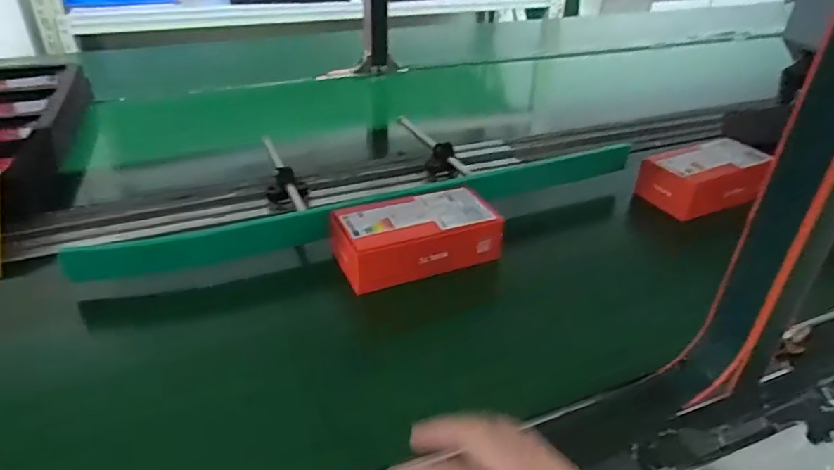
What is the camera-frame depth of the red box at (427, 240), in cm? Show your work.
Opposite edges: (335, 259), (503, 217)
Actual size parallel to the image plane: about 20.3 cm
Size in the image = sqrt((503 - 335)^2 + (259 - 217)^2) = 173 px
Focal length: about 560 px
Distance from the camera = focal length * actual size / size in the image = 560 * 20.3 / 173 = 65.7 cm
